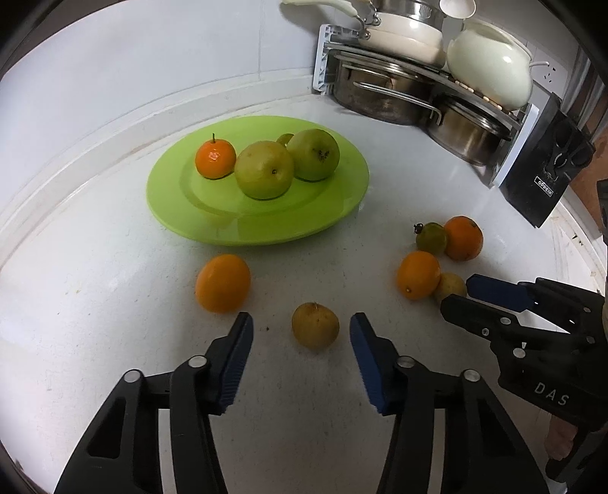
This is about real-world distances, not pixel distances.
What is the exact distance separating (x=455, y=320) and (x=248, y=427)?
13.9 centimetres

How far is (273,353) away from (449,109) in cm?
43.7

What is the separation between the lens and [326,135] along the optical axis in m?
0.19

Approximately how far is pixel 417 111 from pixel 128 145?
19.24 inches

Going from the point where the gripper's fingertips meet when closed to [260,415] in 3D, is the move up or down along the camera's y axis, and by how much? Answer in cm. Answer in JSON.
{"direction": "down", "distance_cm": 5.3}

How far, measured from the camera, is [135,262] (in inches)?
6.13

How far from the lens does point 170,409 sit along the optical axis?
0.163 ft

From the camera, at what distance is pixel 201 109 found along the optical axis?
28.9 centimetres

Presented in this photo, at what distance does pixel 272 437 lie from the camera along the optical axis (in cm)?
10.0

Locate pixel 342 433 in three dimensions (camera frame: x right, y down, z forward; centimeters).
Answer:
(2.3, 9.9, 10.4)

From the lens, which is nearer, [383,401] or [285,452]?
[383,401]

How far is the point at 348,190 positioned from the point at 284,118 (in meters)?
0.16

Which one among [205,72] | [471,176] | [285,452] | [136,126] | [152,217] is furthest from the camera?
[471,176]

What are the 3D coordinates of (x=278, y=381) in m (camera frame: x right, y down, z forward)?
(-0.013, 0.071, 0.120)

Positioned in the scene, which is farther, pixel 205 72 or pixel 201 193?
pixel 205 72

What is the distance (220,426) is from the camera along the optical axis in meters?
0.10

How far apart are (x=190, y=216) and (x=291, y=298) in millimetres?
101

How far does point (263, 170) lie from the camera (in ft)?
0.54

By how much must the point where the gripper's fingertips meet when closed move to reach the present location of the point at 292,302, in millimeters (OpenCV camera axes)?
(-6, -6, 19)

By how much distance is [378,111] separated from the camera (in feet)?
1.11

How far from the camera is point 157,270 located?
15.4cm

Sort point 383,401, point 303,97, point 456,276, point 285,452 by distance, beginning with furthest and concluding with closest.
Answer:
1. point 303,97
2. point 456,276
3. point 285,452
4. point 383,401

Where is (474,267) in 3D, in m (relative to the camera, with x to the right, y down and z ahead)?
(0.166, 0.009, 0.179)

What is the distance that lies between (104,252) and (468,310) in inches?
11.25

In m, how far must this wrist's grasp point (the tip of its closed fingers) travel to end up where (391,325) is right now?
0.06

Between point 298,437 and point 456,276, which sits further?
point 456,276

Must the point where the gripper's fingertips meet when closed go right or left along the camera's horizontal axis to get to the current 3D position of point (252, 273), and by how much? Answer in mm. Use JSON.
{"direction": "left", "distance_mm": 34}
